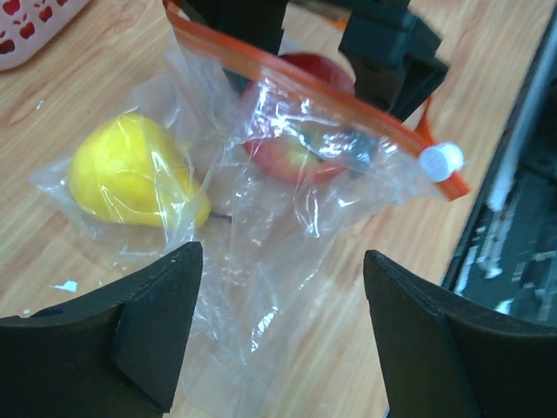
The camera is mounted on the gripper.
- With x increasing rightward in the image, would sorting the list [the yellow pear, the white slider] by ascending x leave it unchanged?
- Yes
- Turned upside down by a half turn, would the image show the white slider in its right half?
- No
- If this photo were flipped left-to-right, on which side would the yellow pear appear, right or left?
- Right
